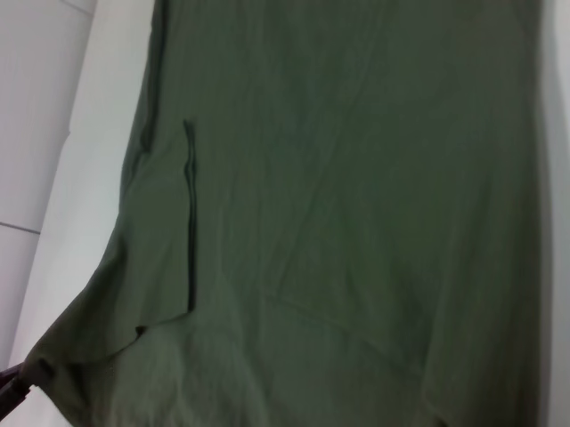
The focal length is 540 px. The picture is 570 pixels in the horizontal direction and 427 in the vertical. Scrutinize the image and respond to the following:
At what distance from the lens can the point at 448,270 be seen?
0.246 m

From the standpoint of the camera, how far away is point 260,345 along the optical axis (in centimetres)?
33.6

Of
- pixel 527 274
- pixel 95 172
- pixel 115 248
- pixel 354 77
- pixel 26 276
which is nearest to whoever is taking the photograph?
pixel 527 274

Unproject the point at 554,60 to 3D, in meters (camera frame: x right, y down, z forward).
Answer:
(0.113, -0.067, 0.234)

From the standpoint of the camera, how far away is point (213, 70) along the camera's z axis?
49.0 centimetres

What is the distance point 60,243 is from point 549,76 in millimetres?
663

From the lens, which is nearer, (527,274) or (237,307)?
(527,274)

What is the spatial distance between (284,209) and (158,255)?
166mm

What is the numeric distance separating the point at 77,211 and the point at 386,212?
539 millimetres

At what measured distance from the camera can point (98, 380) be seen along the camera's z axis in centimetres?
51.0

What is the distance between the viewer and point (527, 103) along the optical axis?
0.237 meters

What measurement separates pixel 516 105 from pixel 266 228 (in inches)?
6.92

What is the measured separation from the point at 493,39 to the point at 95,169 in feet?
1.841

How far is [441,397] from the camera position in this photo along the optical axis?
9.13 inches

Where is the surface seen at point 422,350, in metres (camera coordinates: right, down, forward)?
(0.061, 0.062, 0.249)

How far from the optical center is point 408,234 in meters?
0.268

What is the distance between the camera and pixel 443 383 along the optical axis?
0.764ft

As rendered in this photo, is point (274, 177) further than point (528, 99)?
Yes

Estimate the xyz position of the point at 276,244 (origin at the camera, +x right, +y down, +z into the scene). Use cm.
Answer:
(-0.9, 1.8, 34.7)

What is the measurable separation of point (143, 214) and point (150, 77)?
0.565 feet

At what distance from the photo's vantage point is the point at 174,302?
0.430 meters

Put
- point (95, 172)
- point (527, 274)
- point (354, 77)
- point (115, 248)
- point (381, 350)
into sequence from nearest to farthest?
point (527, 274) < point (381, 350) < point (354, 77) < point (115, 248) < point (95, 172)

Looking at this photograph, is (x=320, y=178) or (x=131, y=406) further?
(x=131, y=406)
